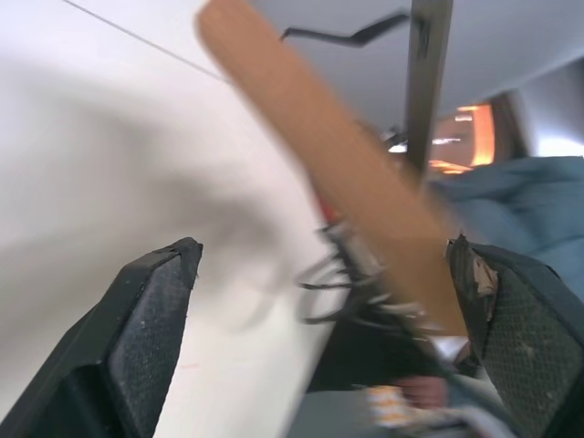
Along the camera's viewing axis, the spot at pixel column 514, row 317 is 7.1 cm out.
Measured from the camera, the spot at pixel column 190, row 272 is 9.6 cm away.
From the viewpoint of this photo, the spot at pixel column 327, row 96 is 11.3 cm away.
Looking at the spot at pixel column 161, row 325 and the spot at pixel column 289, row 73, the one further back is the spot at pixel column 289, row 73.
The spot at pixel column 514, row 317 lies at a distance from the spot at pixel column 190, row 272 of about 7.6 cm.
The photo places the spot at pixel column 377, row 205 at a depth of 11.0 cm.
